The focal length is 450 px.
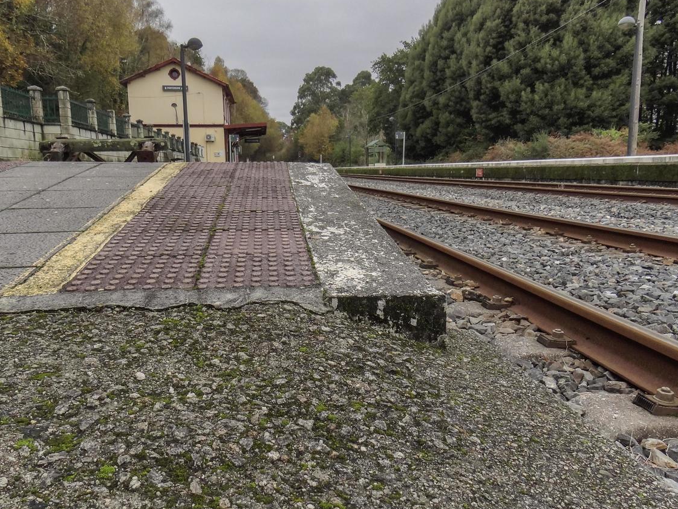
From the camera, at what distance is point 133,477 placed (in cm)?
131

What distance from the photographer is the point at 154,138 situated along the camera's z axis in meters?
11.7

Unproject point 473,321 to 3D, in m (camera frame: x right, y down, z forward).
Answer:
(1.01, 0.50, 3.46)

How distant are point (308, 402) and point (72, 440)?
826 mm

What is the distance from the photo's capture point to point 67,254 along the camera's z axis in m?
3.27

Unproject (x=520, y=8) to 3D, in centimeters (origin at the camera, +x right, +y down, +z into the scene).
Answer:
(1329, -1806, 3369)

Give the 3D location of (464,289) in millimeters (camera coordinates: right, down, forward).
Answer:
(1129, 318, 4149)

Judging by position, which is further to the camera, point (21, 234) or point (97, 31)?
point (97, 31)

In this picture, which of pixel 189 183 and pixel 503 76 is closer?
pixel 189 183

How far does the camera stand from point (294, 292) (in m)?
2.73

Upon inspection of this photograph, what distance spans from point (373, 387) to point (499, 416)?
546mm

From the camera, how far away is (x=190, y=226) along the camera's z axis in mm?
4126

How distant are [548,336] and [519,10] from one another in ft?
124

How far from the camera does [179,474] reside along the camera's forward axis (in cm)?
135

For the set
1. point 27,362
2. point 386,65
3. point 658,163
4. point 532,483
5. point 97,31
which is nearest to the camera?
point 532,483

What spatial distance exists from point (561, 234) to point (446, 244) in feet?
5.71

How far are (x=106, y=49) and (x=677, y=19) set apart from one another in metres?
41.1

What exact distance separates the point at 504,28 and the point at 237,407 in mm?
40322

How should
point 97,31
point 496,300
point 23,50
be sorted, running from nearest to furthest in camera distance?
1. point 496,300
2. point 23,50
3. point 97,31

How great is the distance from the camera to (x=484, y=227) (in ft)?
24.6

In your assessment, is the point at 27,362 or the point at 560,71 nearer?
the point at 27,362

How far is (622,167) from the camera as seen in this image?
1392 cm

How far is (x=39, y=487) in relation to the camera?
1240 millimetres
